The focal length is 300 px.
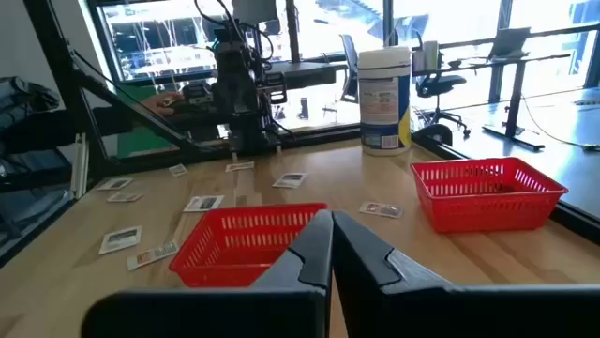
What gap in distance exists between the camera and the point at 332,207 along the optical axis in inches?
17.71

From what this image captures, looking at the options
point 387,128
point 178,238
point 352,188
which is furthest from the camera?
point 387,128

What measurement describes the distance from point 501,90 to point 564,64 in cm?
82.8

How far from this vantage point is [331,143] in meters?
0.746

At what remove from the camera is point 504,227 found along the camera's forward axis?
1.217 ft

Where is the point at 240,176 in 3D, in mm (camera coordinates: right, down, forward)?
(-126, 13, 597)

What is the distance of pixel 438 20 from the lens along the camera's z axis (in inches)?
126.54

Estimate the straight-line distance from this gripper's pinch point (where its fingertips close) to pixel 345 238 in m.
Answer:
0.027

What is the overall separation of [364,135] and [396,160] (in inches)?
3.59

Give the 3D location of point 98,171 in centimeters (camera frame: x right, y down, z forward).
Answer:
(-47.8, 0.4, 69.9)

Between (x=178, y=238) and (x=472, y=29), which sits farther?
(x=472, y=29)

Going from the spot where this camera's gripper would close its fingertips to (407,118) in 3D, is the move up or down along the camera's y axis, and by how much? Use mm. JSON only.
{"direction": "up", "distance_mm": 123}

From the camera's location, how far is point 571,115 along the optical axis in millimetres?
3092

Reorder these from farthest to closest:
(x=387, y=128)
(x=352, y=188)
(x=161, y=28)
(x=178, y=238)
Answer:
1. (x=161, y=28)
2. (x=387, y=128)
3. (x=352, y=188)
4. (x=178, y=238)

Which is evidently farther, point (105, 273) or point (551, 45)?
point (551, 45)

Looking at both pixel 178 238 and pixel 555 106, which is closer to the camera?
pixel 178 238

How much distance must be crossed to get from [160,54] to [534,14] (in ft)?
12.964

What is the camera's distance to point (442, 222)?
14.66 inches

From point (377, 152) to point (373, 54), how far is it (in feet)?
0.641

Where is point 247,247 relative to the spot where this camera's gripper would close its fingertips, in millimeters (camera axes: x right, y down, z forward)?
(-85, 82, 284)

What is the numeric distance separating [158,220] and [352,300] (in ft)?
1.460

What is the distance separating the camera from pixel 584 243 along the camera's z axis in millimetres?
324

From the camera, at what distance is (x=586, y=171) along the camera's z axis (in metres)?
2.053

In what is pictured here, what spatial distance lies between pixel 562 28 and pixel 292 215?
14.205 ft

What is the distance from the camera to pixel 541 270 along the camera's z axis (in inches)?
11.69

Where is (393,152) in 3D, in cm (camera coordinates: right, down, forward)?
(18.6, -3.5, 63.5)

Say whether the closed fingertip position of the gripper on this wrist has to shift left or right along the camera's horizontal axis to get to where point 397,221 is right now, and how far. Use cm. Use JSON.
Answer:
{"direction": "right", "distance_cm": 11.0}
